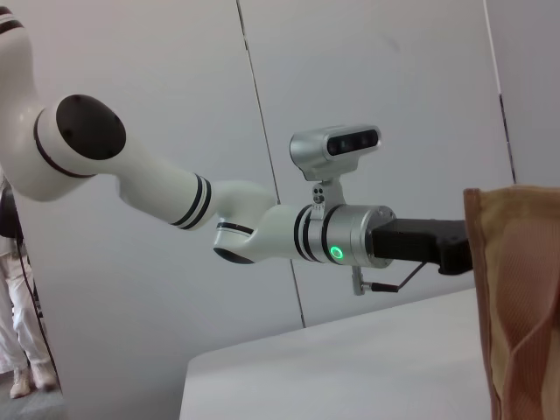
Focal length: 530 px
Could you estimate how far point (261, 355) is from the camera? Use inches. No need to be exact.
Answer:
30 inches
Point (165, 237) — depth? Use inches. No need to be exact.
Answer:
33 inches
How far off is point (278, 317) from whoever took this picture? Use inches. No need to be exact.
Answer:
34 inches
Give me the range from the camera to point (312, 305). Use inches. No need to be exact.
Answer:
34 inches
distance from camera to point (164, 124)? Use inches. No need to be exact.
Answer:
32 inches
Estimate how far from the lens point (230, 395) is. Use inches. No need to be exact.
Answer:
25 inches
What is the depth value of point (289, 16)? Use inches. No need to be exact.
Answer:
32 inches
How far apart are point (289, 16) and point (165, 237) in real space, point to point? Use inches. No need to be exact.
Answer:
15 inches
